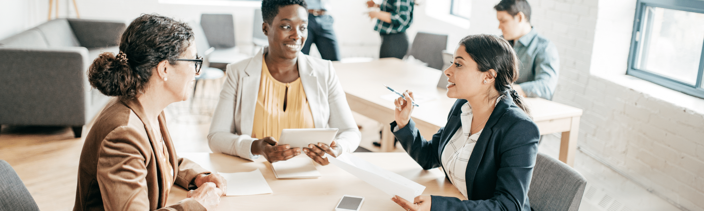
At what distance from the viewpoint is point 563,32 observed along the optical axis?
3658 mm

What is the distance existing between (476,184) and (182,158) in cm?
94

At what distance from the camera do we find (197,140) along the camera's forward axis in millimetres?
3781

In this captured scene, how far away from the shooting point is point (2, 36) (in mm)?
4547

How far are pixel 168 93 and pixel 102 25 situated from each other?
178 inches

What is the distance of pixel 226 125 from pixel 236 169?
347 millimetres

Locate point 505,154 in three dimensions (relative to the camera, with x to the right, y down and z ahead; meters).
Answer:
(0.44, 0.14, 1.38)

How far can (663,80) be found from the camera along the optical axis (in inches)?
118

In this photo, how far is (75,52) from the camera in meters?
3.48

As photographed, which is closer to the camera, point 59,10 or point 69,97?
point 69,97

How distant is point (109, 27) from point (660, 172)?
203 inches

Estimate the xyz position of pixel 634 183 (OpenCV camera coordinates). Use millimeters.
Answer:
(1739, 480, 2955)

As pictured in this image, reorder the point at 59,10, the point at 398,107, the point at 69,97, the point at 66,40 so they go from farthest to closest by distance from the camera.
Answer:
the point at 59,10 → the point at 66,40 → the point at 69,97 → the point at 398,107

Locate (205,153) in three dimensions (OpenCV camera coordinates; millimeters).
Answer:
(-550, 181, 1802)

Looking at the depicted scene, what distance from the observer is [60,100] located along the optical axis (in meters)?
3.56

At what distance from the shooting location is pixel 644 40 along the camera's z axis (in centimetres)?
325

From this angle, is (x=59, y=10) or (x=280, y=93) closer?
(x=280, y=93)

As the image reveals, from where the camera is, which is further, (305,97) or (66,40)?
(66,40)

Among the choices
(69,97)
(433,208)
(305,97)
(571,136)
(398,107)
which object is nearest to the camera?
(433,208)

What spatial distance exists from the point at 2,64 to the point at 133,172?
3.05 meters

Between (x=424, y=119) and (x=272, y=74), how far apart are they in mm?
792

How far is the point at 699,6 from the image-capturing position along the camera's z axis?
274cm

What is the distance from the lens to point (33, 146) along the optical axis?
3.47 metres
